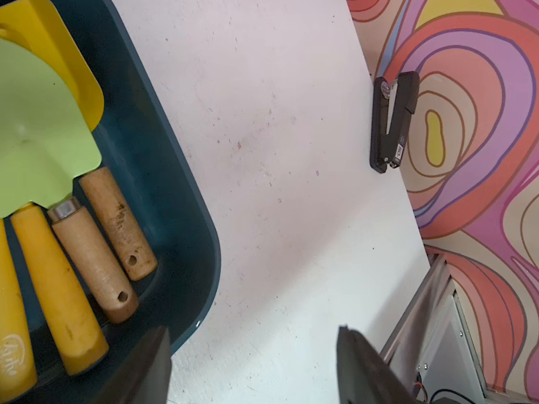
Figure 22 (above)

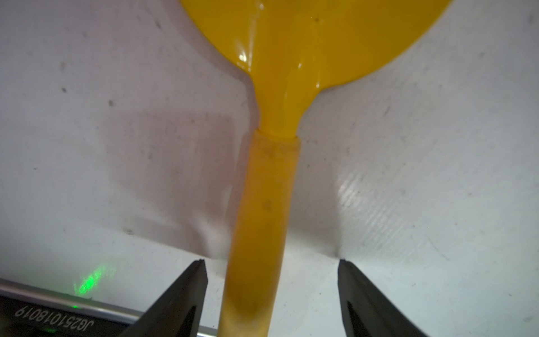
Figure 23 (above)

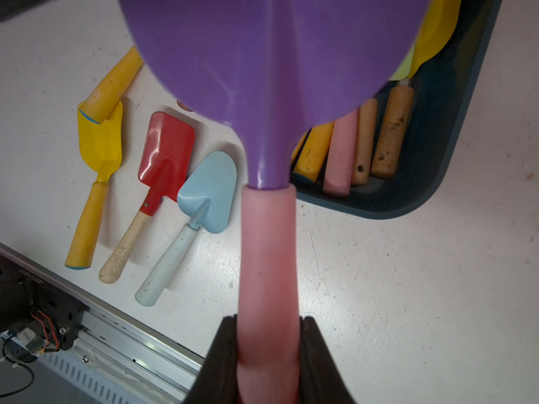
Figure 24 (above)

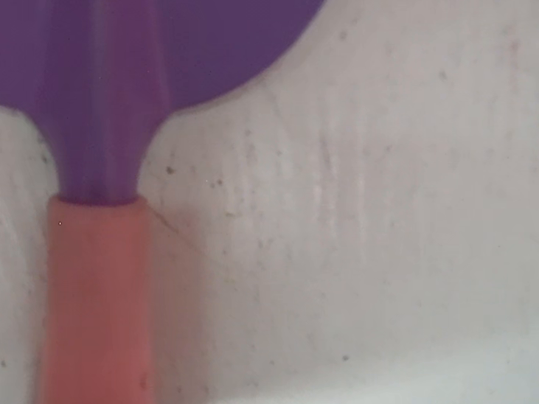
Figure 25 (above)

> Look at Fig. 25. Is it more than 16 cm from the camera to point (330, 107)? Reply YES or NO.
NO
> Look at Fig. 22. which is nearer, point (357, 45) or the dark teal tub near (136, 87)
the dark teal tub near (136, 87)
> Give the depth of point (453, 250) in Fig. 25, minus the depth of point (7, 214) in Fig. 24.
-24.1 cm
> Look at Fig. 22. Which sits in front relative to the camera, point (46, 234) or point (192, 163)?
point (46, 234)
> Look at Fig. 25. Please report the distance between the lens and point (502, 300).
about 12.4 cm
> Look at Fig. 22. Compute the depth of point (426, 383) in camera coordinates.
about 55.7 cm
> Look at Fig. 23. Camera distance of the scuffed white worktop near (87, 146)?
about 7.7 cm
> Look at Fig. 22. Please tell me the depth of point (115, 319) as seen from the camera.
about 23.3 cm
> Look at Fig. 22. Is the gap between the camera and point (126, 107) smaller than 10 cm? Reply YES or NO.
NO
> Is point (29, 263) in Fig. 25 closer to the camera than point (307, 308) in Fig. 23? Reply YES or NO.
YES
